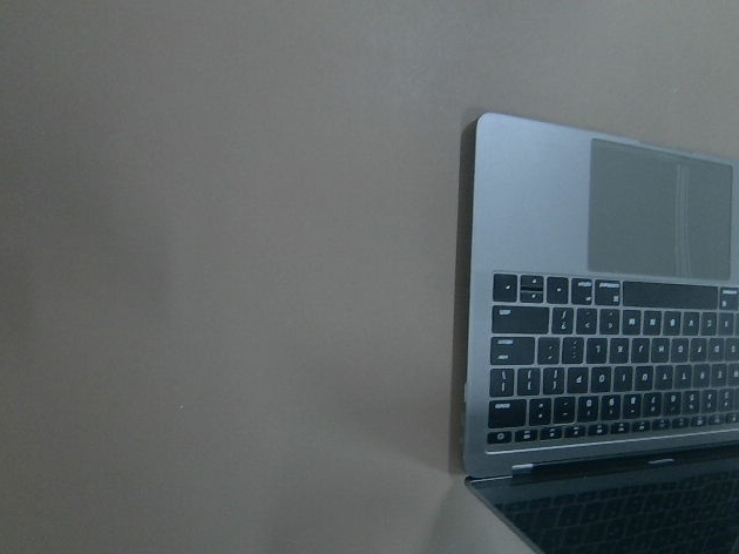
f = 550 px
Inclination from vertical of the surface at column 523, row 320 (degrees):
90°
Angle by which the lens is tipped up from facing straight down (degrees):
22°
